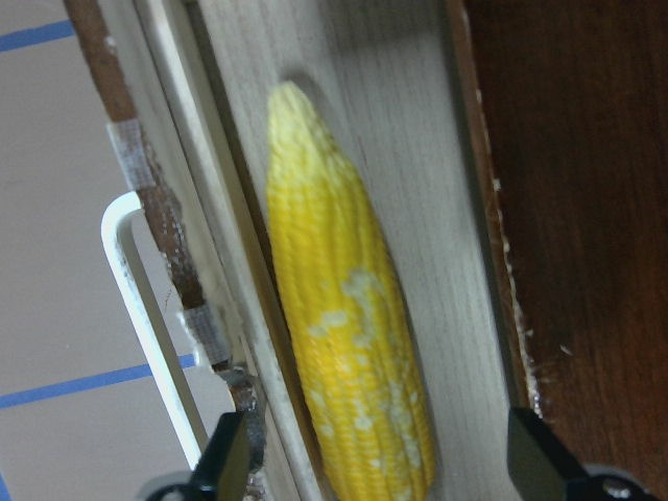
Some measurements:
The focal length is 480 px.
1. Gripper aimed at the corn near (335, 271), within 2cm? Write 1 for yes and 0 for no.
0
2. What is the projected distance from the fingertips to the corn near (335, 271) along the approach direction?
Still 1.0in.
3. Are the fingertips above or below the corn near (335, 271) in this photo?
The fingertips appear below the corn near (335, 271) in the photo.
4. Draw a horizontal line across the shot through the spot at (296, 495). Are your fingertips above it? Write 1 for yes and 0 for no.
1.
